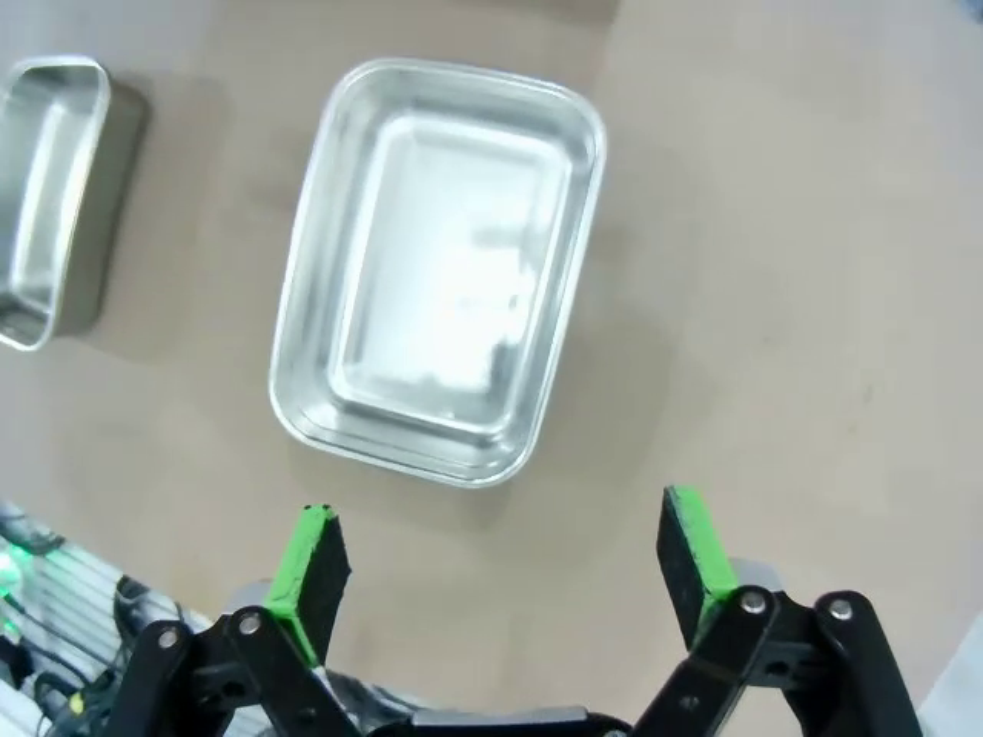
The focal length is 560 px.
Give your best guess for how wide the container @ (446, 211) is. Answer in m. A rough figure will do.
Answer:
0.13 m
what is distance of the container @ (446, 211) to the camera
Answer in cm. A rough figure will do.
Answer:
28 cm
